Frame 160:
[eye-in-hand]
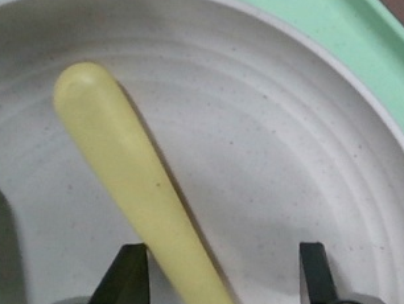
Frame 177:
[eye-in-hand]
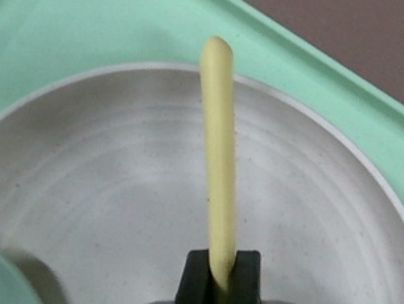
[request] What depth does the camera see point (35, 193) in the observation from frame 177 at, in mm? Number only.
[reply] 216
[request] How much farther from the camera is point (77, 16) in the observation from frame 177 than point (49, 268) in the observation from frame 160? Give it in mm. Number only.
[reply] 44
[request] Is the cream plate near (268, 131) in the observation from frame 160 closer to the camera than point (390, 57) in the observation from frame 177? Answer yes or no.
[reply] yes
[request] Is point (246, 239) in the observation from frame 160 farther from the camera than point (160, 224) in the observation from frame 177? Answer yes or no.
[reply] no
